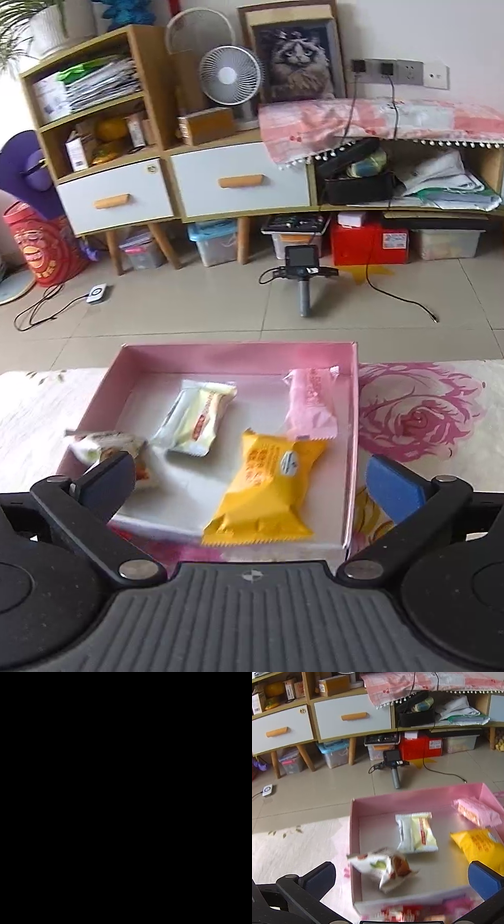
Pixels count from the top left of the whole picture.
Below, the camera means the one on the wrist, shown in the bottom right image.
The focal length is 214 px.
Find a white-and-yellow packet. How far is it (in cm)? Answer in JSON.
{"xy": [416, 834], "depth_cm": 33.1}
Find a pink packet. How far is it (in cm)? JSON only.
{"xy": [477, 811], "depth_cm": 31.8}
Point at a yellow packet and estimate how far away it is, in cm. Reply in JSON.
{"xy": [484, 849], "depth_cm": 26.5}
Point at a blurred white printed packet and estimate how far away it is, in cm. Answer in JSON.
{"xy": [384, 867], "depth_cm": 25.2}
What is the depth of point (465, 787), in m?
0.380
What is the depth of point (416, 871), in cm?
29.8
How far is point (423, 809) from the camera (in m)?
0.393
